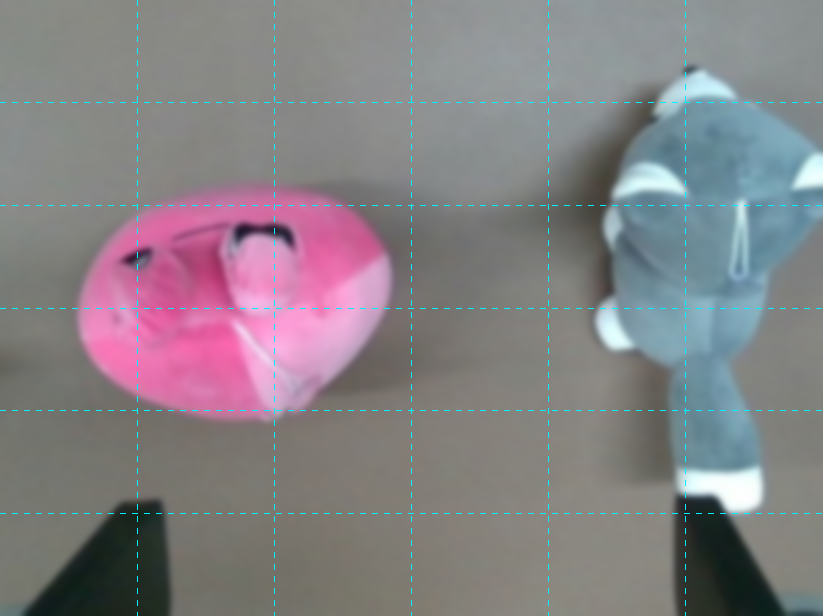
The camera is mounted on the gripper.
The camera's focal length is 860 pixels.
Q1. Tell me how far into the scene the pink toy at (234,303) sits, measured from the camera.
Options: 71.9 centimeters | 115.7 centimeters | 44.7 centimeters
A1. 44.7 centimeters

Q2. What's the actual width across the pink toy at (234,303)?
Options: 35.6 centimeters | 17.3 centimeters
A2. 17.3 centimeters

